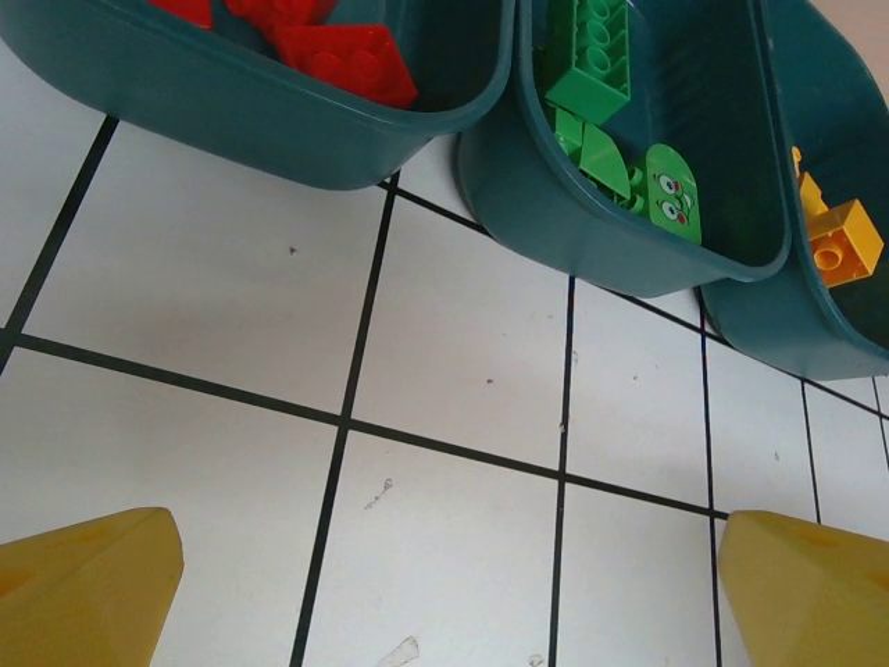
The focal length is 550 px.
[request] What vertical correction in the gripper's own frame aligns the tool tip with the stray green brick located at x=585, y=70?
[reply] Up 71 mm
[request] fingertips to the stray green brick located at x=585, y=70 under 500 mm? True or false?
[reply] True
